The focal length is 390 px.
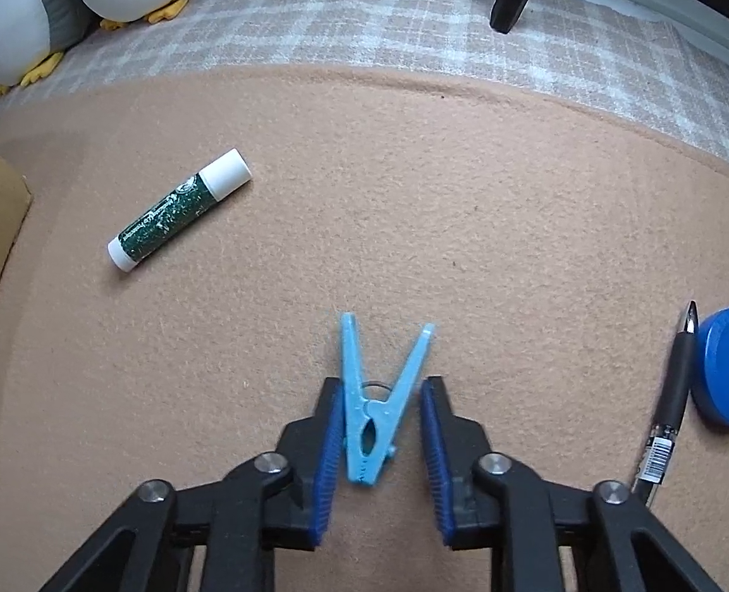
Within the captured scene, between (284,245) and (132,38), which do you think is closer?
(284,245)

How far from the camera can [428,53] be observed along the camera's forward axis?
18.2 cm

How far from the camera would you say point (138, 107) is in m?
0.191

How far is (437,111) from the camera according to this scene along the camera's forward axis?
6.50 inches

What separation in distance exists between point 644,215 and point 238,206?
0.595ft

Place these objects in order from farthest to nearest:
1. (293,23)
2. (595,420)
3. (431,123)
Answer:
1. (293,23)
2. (431,123)
3. (595,420)

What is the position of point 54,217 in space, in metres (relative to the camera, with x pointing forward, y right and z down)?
(0.172, -0.183, -0.044)

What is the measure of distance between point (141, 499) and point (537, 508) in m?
0.077

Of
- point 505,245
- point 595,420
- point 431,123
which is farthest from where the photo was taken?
point 431,123

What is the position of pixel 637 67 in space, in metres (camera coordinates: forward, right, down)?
(0.174, 0.176, -0.148)

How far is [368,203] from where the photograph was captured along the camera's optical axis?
0.501 feet

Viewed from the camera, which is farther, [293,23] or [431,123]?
[293,23]

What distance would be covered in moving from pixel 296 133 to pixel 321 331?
0.307ft

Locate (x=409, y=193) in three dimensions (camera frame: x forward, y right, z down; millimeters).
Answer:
(152, 18, -41)

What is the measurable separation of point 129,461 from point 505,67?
263mm

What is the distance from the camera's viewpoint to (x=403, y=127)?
16.3 cm

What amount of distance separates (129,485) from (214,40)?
0.260 meters

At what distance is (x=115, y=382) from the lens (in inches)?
5.50

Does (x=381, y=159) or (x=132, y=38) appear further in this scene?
(x=132, y=38)

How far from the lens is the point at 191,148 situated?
17.2 centimetres

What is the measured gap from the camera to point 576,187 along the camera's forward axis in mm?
147

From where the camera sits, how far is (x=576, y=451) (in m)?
0.117

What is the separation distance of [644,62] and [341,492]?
0.989ft
